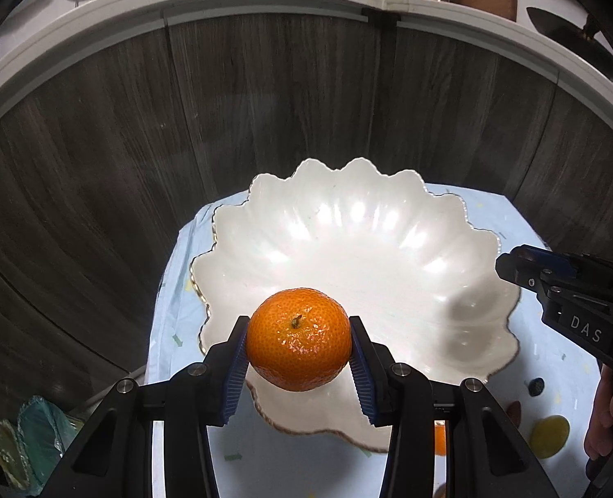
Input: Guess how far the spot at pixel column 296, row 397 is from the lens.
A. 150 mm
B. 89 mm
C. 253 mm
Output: A. 150 mm
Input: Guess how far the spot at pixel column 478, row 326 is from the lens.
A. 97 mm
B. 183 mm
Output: B. 183 mm
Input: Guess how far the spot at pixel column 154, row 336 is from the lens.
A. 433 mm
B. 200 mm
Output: B. 200 mm
